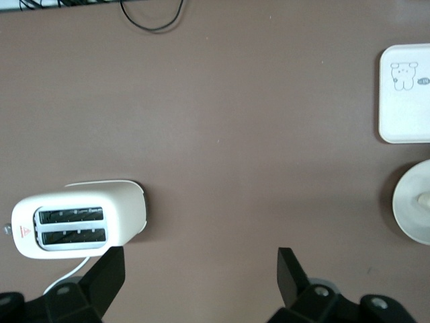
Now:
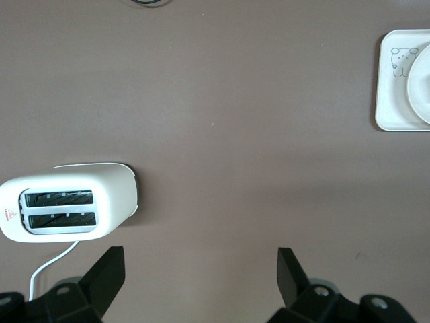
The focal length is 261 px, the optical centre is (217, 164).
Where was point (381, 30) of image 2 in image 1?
[380, 46]
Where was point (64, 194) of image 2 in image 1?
[75, 212]
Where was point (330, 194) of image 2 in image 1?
[337, 208]
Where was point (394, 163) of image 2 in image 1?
[401, 175]
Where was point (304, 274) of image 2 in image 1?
on the gripper
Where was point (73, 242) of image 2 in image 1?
[84, 258]
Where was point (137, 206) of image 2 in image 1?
[146, 222]
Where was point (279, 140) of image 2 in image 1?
[284, 155]
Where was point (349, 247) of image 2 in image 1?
[359, 261]
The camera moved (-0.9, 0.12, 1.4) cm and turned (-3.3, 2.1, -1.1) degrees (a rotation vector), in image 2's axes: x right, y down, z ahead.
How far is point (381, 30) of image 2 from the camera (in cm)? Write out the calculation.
Match in image 1: (380, 46)
Lens distortion: small
Without the rotation = (380, 46) rotated by (3.3, -2.1, 1.1) degrees = (374, 33)
Disparity in x = 374 − 381 = -7 px, too small to triangulate
Depth ≈ 57.9 cm
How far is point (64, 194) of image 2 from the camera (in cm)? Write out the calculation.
Match in image 1: (75, 212)
Lens distortion: small
Without the rotation = (75, 212) rotated by (3.3, -2.1, 1.1) degrees = (63, 195)
Disparity in x = 63 − 64 = -1 px, too small to triangulate
Depth ≈ 51.6 cm
